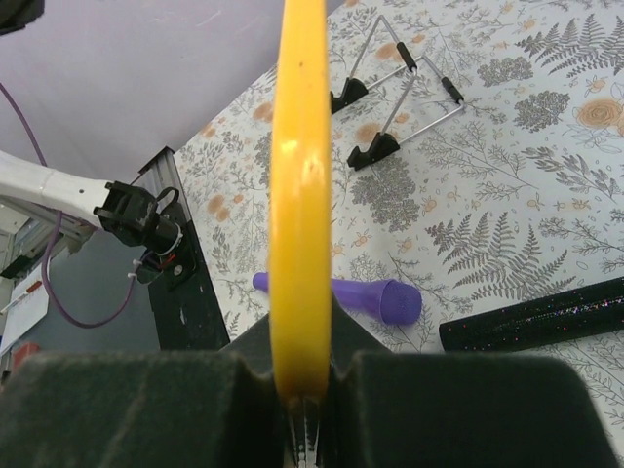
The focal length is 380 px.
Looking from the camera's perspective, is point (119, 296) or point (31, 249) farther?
point (31, 249)

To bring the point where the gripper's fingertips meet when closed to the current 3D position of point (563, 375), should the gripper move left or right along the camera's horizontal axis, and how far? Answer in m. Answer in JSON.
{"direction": "right", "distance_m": 0.024}

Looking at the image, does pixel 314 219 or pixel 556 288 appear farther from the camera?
pixel 556 288

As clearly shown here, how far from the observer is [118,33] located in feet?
2.38

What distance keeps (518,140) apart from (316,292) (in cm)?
47.4

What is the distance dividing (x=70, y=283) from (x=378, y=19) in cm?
84.8

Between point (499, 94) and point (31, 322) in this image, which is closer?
point (499, 94)

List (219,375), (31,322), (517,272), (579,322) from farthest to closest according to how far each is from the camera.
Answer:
(31,322) > (517,272) > (579,322) > (219,375)

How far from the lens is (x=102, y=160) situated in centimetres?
86.4

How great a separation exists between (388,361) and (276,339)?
32mm

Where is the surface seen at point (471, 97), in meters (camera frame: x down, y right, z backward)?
(-0.191, 0.216, -0.516)

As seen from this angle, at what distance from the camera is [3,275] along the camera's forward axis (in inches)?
40.75

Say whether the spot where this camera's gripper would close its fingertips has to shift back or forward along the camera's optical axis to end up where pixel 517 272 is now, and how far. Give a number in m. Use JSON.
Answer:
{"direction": "forward", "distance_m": 0.232}

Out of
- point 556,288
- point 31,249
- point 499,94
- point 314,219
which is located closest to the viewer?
point 314,219

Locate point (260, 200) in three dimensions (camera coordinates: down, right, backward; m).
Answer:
(-0.063, -0.086, -0.640)

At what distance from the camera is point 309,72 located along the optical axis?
0.07 meters

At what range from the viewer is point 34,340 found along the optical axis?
0.81 metres

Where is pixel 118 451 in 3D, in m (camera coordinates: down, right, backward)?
(0.017, -0.015, -0.030)

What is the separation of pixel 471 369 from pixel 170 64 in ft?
2.96

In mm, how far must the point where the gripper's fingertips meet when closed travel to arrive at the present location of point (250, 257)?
450

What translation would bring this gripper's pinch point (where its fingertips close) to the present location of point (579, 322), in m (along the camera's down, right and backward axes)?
(0.049, 0.219, -0.160)

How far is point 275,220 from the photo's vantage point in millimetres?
60

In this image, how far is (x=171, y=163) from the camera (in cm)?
86.5

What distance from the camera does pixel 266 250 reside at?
57.8 centimetres

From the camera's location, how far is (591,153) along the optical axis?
0.40 m

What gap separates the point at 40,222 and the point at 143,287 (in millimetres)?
576

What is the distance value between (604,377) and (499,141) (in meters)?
0.28
